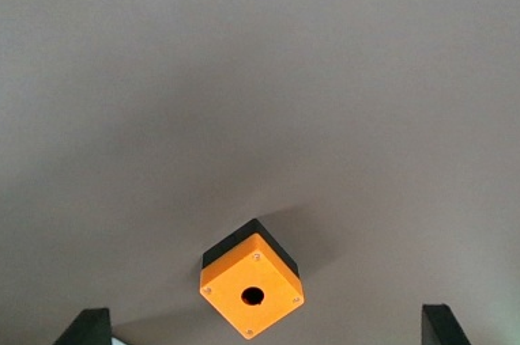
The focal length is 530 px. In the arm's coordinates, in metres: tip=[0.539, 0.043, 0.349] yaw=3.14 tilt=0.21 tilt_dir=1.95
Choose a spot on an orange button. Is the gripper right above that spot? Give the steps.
Orange button: pixel (248, 284)
Where the gripper would land: (255, 70)
Offset right in the image ≈ -0.014 m
Offset up in the image ≈ -0.197 m
Image right, in the arm's axes = (cos(yaw), sin(yaw)) = (cos(3.14), sin(3.14)) = (-1.000, 0.002)
Image up, in the arm's axes = (-sin(yaw), cos(yaw)) = (-0.002, -1.000)
Move = offset right · image right + offset up · image up = -0.014 · (-1.000, 0.002) + (-0.197) · (-0.002, -1.000) = (0.014, 0.197) m
New position = tip + move = (0.539, 0.043) + (0.014, 0.197) = (0.553, 0.240) m
Length of the move = √(0.014² + 0.197²) = 0.197 m
Lined up (within 0.02 m)? 0.197 ≥ 0.02, so no
